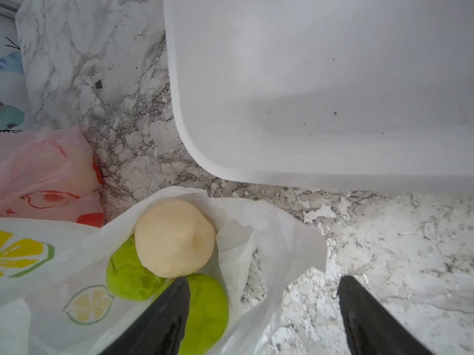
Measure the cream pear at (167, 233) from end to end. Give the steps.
Real span ≈ 6.7 cm
Edge pixels: (147, 210), (199, 269)
Span in the image = sqrt((199 - 147)^2 + (269 - 210)^2) = 79 px
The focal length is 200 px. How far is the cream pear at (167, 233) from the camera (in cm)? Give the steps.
Depth = focal length * real span / span in the image = 200 * 6.7 / 79 = 17.0 cm
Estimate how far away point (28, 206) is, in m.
0.258
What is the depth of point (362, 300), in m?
0.076
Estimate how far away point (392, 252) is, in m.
0.149
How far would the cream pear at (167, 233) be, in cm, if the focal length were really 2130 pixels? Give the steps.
Depth = focal length * real span / span in the image = 2130 * 6.7 / 79 = 180.6 cm
